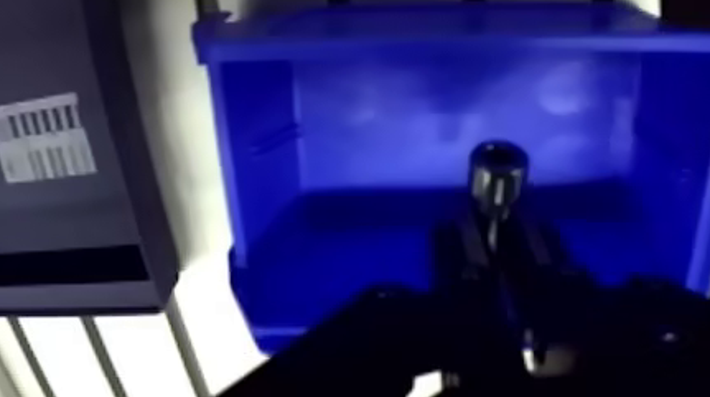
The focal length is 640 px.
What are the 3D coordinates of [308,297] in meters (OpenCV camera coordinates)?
(-0.016, 0.035, 0.220)

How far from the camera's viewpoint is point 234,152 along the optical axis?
21.8cm

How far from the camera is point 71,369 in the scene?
314mm

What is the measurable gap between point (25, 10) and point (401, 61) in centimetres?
15.5

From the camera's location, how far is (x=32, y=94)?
0.241 m

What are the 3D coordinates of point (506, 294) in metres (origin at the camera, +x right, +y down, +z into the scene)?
(0.036, 0.023, 0.149)

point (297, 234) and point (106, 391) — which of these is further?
point (106, 391)

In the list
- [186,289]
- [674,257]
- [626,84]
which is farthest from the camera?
[186,289]

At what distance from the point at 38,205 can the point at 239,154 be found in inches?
4.48

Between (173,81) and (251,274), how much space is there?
82mm

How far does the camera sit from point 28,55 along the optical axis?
234mm

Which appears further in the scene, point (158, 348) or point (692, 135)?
point (158, 348)

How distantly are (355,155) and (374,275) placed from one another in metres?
0.051

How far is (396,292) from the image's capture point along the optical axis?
0.427 ft

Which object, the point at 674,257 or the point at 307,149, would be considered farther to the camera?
the point at 307,149

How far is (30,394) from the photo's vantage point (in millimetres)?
328

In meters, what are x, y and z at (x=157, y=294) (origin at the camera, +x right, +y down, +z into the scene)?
(-0.081, 0.040, 0.250)

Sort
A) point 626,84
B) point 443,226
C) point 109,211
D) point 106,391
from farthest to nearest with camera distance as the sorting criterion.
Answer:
point 106,391
point 109,211
point 626,84
point 443,226

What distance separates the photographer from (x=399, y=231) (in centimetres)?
25.4

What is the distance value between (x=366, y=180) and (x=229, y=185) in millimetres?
59

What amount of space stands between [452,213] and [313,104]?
7.1cm

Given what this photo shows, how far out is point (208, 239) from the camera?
0.272 meters

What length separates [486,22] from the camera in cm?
17.8
